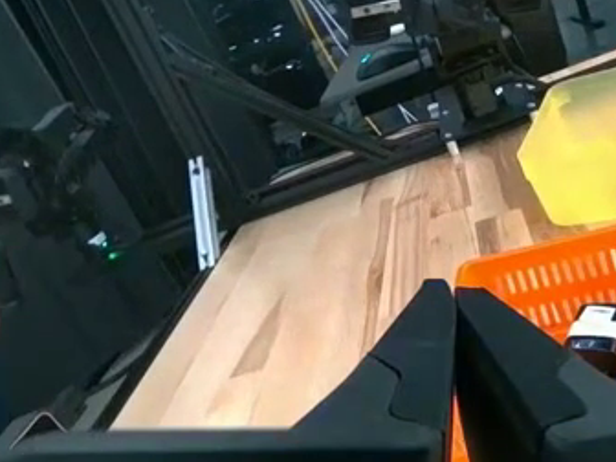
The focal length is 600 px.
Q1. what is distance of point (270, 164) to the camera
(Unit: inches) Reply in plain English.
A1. 34.5 inches from the camera.

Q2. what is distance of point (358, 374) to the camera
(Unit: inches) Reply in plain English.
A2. 2.8 inches from the camera.

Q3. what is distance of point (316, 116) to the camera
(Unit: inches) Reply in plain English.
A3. 29.8 inches from the camera.

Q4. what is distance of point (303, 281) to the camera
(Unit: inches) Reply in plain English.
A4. 23.1 inches from the camera.

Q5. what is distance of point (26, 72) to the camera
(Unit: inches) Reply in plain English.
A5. 100.5 inches from the camera.

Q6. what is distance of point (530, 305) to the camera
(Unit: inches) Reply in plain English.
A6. 13.8 inches from the camera.

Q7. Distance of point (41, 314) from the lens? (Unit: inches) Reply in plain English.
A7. Looks like 104.2 inches.

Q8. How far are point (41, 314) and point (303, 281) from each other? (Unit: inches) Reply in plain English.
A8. About 92.0 inches, straight-line.

